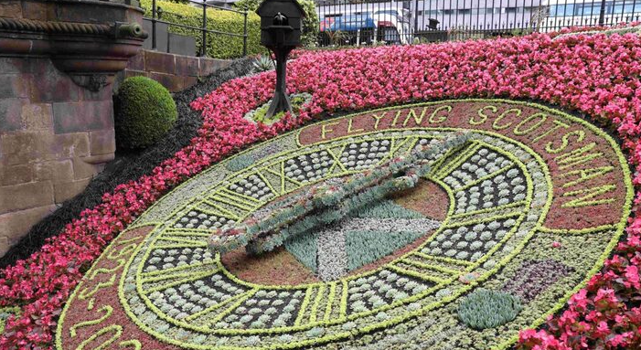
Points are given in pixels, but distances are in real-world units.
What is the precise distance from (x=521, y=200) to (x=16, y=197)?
17.9 feet

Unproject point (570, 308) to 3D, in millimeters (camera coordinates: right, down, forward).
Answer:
(1435, 768, 3092)

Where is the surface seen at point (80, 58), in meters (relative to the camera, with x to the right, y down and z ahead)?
(-2.87, -1.39, 6.47)

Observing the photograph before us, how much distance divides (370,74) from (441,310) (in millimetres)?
5437

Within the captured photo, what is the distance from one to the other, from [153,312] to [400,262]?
6.79ft

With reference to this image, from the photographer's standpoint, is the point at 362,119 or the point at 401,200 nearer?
the point at 401,200

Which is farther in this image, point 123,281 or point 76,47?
point 76,47

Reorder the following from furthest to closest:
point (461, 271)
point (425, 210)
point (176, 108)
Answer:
point (176, 108) → point (425, 210) → point (461, 271)

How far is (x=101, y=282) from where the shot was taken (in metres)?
5.18

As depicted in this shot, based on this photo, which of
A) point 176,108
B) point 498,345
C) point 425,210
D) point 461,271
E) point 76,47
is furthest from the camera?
point 176,108

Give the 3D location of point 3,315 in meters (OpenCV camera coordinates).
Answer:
(-3.16, 1.40, 5.35)

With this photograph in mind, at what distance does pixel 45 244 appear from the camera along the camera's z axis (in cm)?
620

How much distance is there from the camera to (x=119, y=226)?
6.23 meters

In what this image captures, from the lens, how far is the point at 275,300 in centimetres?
418

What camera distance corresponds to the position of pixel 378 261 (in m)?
4.40

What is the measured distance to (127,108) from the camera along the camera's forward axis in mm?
7395

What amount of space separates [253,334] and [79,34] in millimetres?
4358

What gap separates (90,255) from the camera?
19.0 feet

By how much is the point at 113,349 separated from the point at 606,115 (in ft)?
15.9

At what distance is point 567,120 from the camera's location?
219 inches

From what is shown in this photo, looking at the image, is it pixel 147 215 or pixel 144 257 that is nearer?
pixel 144 257

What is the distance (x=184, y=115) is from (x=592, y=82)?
5646 millimetres

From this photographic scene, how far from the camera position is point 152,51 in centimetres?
839
